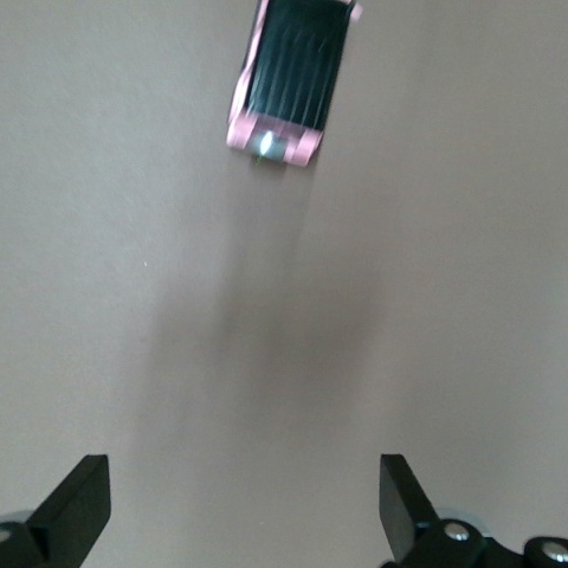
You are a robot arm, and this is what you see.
Q: Give the horizontal offset in the image from the fingertips to the jeep at 291,77.
A: 2.0 centimeters to the right
Q: Robot, how far forward along the tool axis is the jeep at 291,77 from your fingertips?
A: 11.5 centimeters
